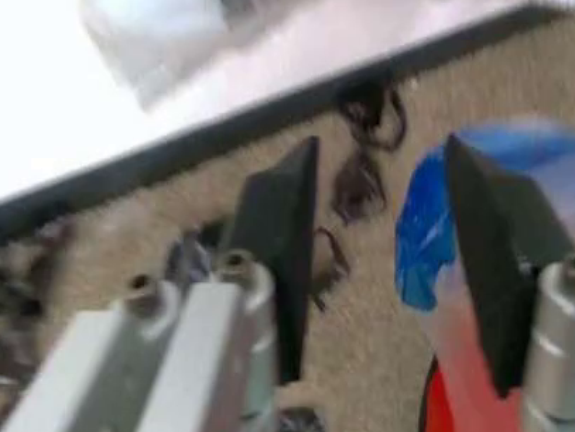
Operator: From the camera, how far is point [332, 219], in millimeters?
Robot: 457 millimeters.
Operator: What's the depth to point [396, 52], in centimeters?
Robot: 44.5 centimeters.
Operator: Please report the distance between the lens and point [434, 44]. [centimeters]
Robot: 46.3 centimeters.
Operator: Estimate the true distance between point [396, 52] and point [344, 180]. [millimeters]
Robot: 110 millimeters.
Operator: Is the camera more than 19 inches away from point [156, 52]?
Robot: No.
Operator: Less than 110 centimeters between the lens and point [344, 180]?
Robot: Yes.
